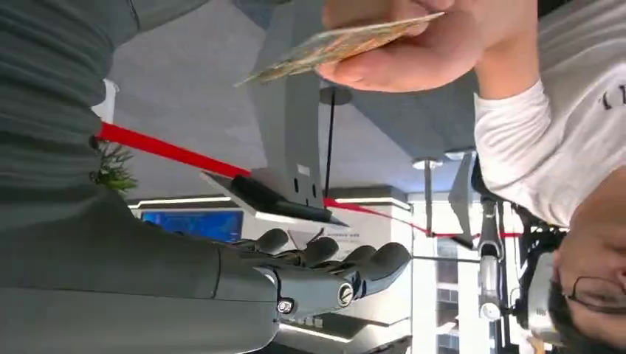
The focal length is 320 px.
Q1. Give me the depth of the point at (239, 56).
A1. 6.7 feet

Q2. Give me the depth of the point at (280, 181).
A2. 3.4 feet

Q3. Give me the depth of the point at (453, 265).
A3. 18.6 feet

Q4. Give me the depth of the point at (225, 77).
A4. 7.6 feet

Q5. Give me the depth of the point at (441, 96).
A5. 7.7 feet

Q6. Give me the depth of the point at (361, 110).
A6. 9.0 feet

